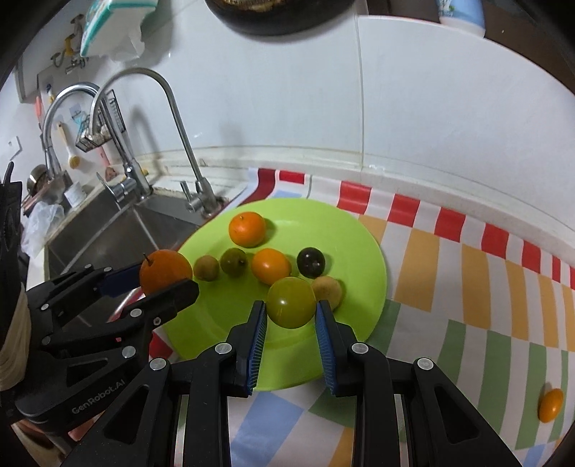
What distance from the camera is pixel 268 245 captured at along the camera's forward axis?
24.3 cm

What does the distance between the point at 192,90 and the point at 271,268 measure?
1.161 ft

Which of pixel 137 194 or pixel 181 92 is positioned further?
pixel 137 194

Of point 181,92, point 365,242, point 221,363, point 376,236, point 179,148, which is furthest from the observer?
point 179,148

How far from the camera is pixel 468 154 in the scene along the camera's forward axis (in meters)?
0.181

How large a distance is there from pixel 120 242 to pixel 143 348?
0.398 m

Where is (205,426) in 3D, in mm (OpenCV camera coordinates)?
(-23, 47, 41)

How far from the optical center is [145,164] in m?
0.515

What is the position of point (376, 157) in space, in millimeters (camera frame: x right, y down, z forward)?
(110, -115, 254)

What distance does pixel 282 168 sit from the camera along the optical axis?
0.319 meters

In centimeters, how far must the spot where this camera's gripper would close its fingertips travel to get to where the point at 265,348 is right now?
5.5

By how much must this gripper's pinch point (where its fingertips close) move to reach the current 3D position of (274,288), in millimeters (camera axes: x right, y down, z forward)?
(-10, -14, -7)

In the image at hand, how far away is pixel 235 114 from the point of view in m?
0.302

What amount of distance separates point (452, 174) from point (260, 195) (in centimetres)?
27.5

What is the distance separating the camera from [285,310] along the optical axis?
0.114m

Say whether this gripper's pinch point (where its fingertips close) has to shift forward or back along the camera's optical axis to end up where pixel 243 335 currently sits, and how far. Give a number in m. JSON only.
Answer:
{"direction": "back", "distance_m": 0.040}

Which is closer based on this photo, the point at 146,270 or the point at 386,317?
the point at 146,270

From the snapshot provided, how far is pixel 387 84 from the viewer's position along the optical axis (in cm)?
17.9

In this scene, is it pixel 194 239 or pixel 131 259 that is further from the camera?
pixel 131 259

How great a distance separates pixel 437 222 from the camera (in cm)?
23.2

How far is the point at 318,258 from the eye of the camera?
192 mm

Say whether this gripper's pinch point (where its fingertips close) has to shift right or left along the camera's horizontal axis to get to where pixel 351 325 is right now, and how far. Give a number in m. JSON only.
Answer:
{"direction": "right", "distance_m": 0.045}

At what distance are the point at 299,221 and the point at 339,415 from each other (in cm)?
20.1

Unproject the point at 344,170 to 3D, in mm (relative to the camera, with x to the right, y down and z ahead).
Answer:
(71, -102, 275)

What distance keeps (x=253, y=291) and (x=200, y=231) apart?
0.110 m

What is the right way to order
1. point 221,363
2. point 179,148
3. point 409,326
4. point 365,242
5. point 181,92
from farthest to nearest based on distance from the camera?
1. point 179,148
2. point 181,92
3. point 365,242
4. point 409,326
5. point 221,363

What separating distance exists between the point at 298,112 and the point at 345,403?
32.3 centimetres
